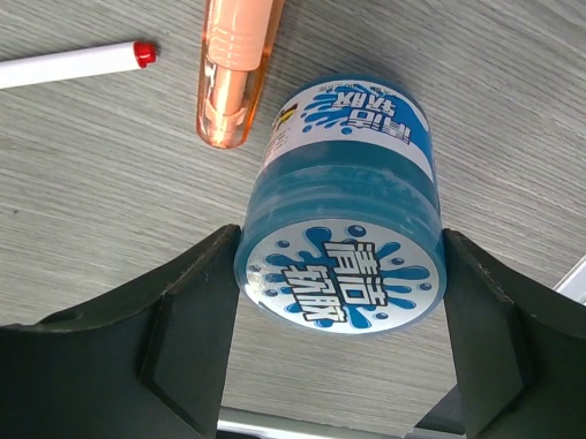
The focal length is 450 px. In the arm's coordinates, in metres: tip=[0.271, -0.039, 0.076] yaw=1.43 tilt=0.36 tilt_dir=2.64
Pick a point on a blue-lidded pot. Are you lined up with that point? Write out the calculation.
Blue-lidded pot: pixel (340, 254)
Spot straight below the gripper: (342, 236)
Gap right in the picture ~ -0.004 m
Gap up in the picture ~ 0.012 m, ignoring height (the point only appears below the landing spot because of the viewpoint)
Picture right, in the arm's axes = (cos(yaw), sin(yaw)) = (cos(1.43), sin(1.43)) = (0.140, 0.990)
Picture up, in the arm's axes = (-sin(yaw), cos(yaw)) = (-0.990, 0.140)
Move = gap right * picture right + gap up * picture up = -0.004 * (0.140, 0.990) + 0.012 * (-0.990, 0.140) = (-0.012, -0.002) m
New position = tip + move = (0.271, -0.039) + (-0.012, -0.002) = (0.259, -0.041) m
Length of the move = sqrt((-0.012)**2 + (-0.002)**2) = 0.012 m
Lined up (within 0.02 m)? 0.012 < 0.02, so yes
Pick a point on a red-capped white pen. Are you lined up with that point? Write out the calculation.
Red-capped white pen: pixel (127, 55)
Spot straight below the gripper: (342, 236)
Gap right in the picture ~ -0.073 m
Gap up in the picture ~ 0.047 m
Picture right, in the arm's axes = (cos(yaw), sin(yaw)) = (cos(1.43), sin(1.43)) = (0.140, 0.990)
Picture up, in the arm's axes = (-sin(yaw), cos(yaw)) = (-0.990, 0.140)
Move = gap right * picture right + gap up * picture up = -0.073 * (0.140, 0.990) + 0.047 * (-0.990, 0.140) = (-0.057, -0.066) m
New position = tip + move = (0.271, -0.039) + (-0.057, -0.066) = (0.214, -0.105) m
Length of the move = sqrt((-0.057)**2 + (-0.066)**2) = 0.087 m
Lined up (within 0.02 m)? 0.087 >= 0.02, so no
